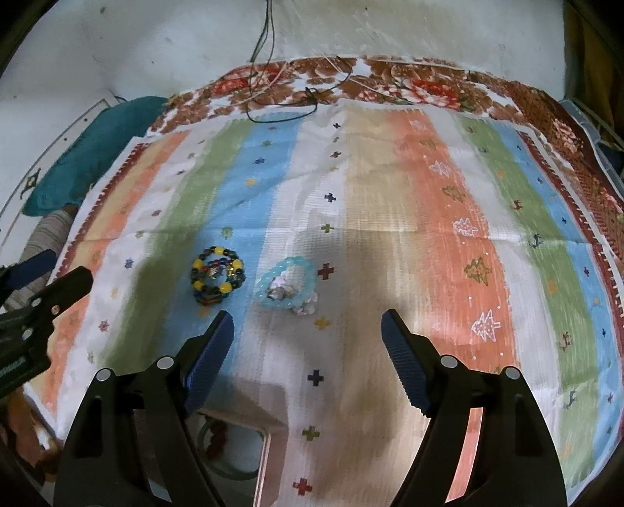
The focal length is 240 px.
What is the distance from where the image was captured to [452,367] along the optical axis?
0.222 ft

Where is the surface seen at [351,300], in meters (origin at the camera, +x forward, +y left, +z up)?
(0.246, -0.042, -0.047)

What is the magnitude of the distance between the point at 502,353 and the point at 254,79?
98.0 centimetres

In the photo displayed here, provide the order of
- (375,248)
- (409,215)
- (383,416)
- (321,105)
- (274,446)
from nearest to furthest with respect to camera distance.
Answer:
(274,446) < (383,416) < (375,248) < (409,215) < (321,105)

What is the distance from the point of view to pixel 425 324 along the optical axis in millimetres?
221

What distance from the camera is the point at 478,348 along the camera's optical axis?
19.6 cm

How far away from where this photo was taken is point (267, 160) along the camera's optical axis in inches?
16.33

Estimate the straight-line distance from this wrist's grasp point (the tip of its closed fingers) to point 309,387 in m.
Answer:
0.11

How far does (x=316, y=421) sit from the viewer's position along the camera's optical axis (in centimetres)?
18.2

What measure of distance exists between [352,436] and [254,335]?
144 mm

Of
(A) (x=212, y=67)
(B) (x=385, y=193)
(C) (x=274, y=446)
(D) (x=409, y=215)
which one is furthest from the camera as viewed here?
(A) (x=212, y=67)

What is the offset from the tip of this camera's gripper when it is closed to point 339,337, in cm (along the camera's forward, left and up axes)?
(9.7, -2.6, -4.5)

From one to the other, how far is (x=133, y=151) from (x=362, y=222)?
2.607ft

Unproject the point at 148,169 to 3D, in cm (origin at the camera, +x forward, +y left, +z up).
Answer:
(49.8, 43.1, 22.6)

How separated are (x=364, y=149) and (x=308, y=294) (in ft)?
0.95

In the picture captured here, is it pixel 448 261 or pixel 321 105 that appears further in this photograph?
pixel 321 105

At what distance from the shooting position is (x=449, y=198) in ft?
1.02

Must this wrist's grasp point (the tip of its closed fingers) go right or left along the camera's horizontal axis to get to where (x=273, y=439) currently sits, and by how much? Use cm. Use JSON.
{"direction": "left", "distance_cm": 2.9}

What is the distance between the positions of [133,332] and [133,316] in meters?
0.03

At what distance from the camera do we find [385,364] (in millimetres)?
204

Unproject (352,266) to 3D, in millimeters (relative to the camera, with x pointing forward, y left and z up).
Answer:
(268, -46, -13)

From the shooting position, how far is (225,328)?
0.10 metres

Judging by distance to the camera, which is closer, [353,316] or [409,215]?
[353,316]

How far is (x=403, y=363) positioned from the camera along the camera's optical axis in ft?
0.28

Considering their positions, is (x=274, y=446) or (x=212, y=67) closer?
(x=274, y=446)

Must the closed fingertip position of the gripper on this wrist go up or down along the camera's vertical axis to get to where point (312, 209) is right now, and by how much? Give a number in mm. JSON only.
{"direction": "up", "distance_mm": 98}

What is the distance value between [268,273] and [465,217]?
0.28 metres
